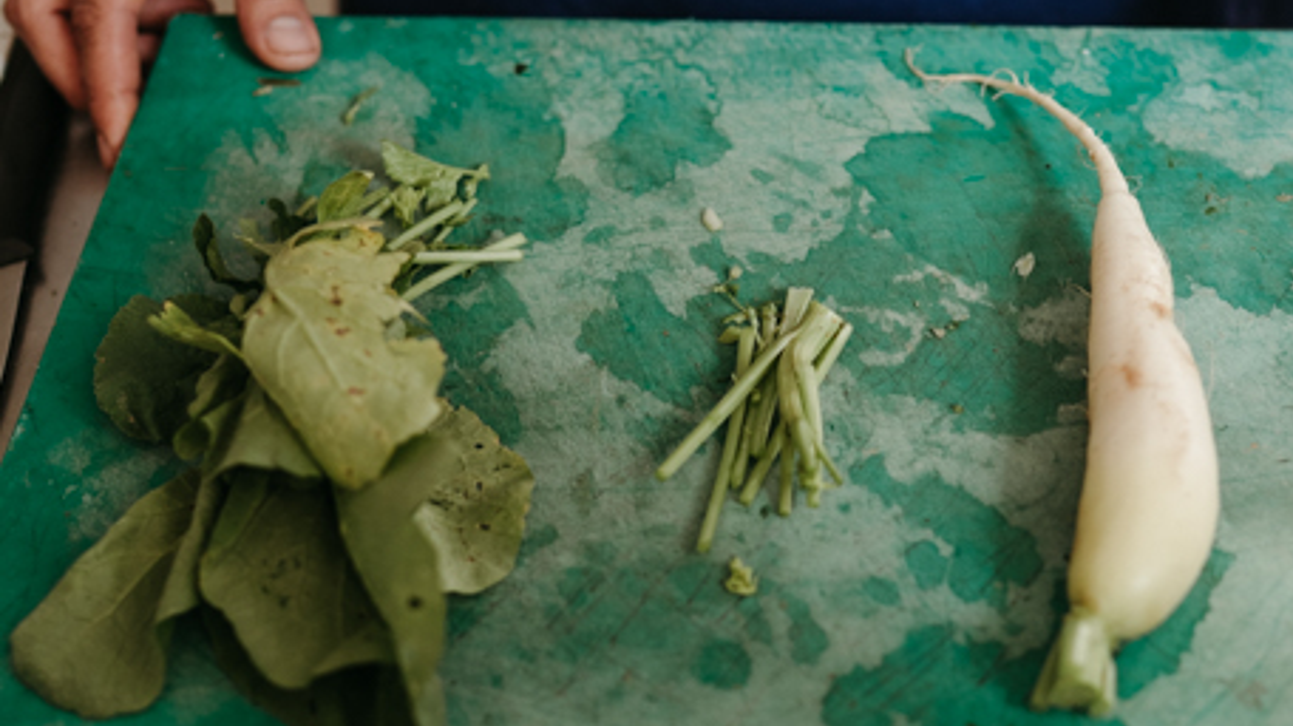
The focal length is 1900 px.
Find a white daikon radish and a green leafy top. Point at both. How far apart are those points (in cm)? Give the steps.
White daikon radish: at (1124, 440), depth ≈ 54.3 cm
Green leafy top: at (296, 475), depth ≈ 51.6 cm
Difference across the image ≈ 23.0 cm
Depth difference = 54.3 − 51.6 = 2.7 cm
Distance = √(difference across the image² + depth difference²) = √(23.0² + 2.7²) = 23.2 cm
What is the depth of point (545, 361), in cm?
59.5
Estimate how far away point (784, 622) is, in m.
0.530
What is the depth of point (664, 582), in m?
0.539
